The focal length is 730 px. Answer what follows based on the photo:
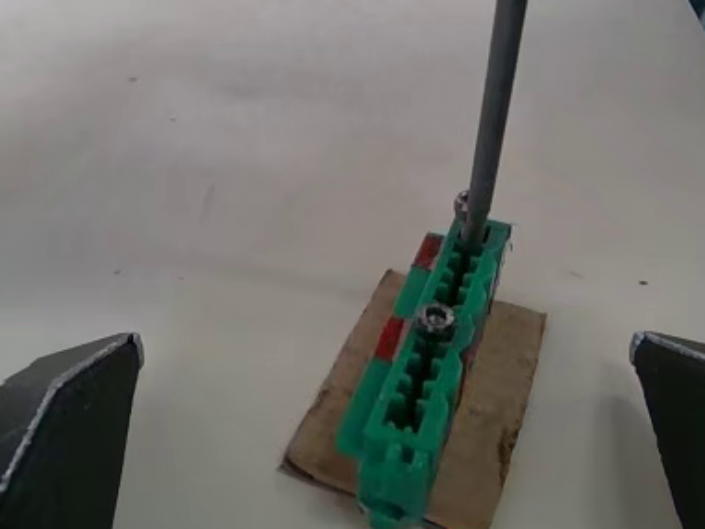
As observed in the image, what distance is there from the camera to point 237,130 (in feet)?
0.479

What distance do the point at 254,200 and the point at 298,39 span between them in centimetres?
5.9

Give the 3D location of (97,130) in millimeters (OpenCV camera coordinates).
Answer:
(-51, -27, 144)

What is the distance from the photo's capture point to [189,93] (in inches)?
6.10

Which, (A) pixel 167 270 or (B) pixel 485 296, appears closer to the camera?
(B) pixel 485 296

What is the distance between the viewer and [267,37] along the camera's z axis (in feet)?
0.568

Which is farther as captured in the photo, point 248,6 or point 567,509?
point 248,6

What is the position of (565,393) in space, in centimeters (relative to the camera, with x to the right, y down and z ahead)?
(3.1, 1.9, 10.5)

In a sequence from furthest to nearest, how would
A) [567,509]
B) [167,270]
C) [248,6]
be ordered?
[248,6]
[167,270]
[567,509]

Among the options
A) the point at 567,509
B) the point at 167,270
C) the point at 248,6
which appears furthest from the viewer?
the point at 248,6

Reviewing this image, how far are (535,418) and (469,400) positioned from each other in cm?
1.0

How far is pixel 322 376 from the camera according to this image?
0.105 metres

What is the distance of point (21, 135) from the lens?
0.465 ft

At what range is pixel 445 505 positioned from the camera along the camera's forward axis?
0.294 feet

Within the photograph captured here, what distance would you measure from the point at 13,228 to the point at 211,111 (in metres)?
0.047

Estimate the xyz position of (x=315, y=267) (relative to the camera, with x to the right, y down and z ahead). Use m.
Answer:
(-0.006, 0.001, 0.120)

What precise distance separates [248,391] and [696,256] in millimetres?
81

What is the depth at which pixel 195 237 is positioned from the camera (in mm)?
124

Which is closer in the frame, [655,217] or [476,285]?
[476,285]

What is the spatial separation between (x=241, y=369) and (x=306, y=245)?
2.8 cm

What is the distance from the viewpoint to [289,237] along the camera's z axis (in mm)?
125

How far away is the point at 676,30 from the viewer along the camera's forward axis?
18.6 centimetres

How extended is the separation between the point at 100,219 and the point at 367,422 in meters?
0.070
